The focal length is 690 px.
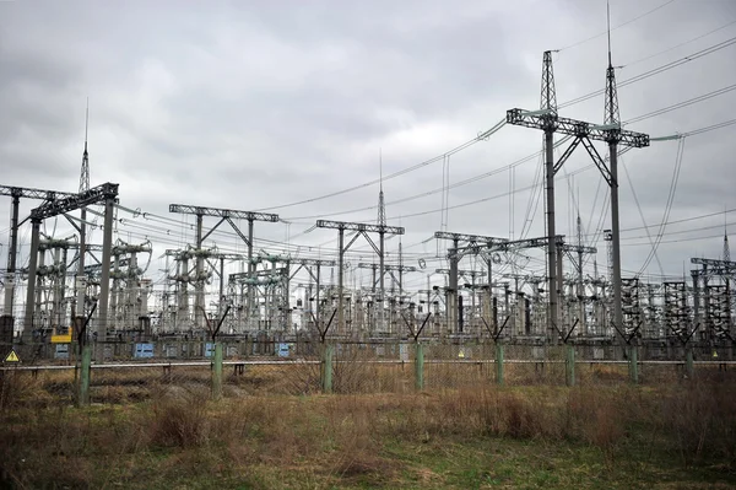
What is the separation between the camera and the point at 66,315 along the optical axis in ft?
195

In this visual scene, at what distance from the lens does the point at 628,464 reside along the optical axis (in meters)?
11.5

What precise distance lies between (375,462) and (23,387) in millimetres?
7515

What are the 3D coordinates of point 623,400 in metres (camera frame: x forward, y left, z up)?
(17.80, -6.56, -4.00)

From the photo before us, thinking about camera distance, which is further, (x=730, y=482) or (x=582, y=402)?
(x=582, y=402)

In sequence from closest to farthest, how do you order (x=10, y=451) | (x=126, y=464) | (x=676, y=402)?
(x=10, y=451) → (x=126, y=464) → (x=676, y=402)

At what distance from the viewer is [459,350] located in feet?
110

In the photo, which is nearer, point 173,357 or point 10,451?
point 10,451

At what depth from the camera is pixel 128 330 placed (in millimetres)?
48719

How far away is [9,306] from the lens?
46.2m

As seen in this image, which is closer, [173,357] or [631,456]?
[631,456]

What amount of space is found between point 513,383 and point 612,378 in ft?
19.7

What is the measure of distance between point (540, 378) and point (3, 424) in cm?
2101

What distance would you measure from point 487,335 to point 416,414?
36.5m

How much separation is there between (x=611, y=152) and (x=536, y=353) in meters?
11.1

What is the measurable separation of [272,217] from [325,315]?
9470mm

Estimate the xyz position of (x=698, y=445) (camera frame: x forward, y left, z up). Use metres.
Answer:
(12.12, -5.78, -3.49)

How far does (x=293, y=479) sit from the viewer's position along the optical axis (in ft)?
31.2

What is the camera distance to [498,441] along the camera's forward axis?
13.4 m

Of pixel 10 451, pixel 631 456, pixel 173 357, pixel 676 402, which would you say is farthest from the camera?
pixel 173 357

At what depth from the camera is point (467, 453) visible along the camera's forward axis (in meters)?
12.0

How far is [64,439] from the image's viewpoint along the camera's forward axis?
9.34 meters

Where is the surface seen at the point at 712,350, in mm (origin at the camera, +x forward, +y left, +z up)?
(40688, -20183, -6188)
